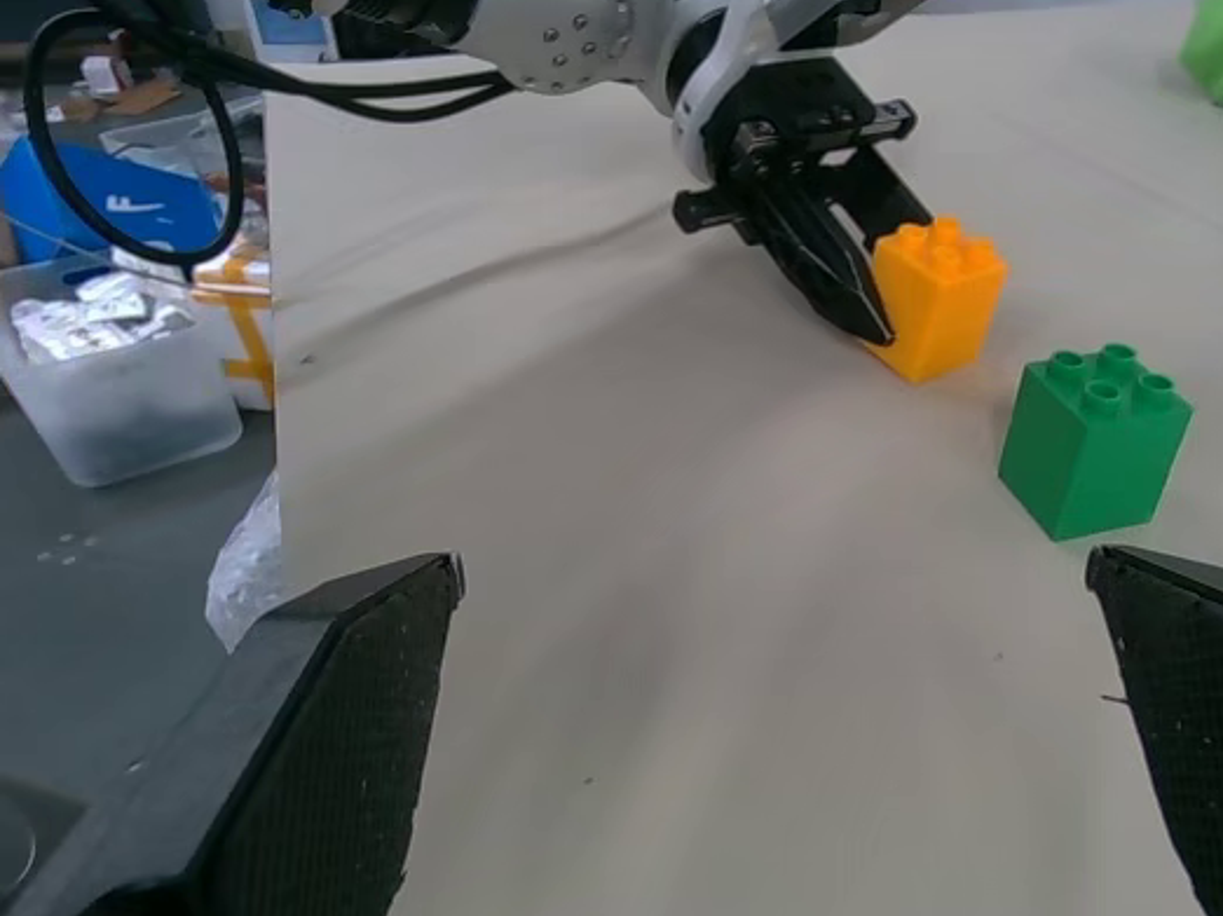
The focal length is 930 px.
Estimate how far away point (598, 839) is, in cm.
18.1
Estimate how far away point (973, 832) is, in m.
0.18
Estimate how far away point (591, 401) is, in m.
0.30
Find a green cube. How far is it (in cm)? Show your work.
Pixel: (1095, 436)
Edge pixels: (1012, 417), (1170, 469)
Apparent span = √((1170 − 1012)² + (469 − 417)²) = 166 px
Physical span ≈ 4.3 cm
Distance from the camera = focal length × physical span / apparent span = 930 × 4.3 / 166 = 24.1 cm
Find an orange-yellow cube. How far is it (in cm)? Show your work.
Pixel: (940, 275)
Edge pixels: (935, 376), (942, 220)
Apparent span = √((942 − 935)² + (376 − 220)²) = 156 px
Physical span ≈ 5.1 cm
Distance from the camera = focal length × physical span / apparent span = 930 × 5.1 / 156 = 30.4 cm
